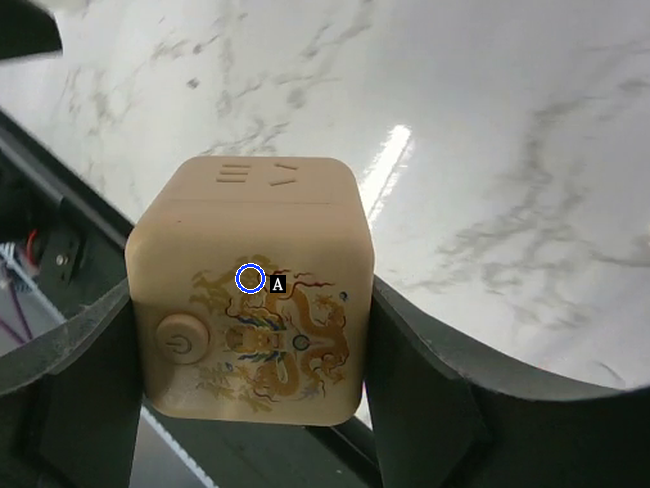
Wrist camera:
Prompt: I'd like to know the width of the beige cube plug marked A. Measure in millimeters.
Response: 55 millimeters

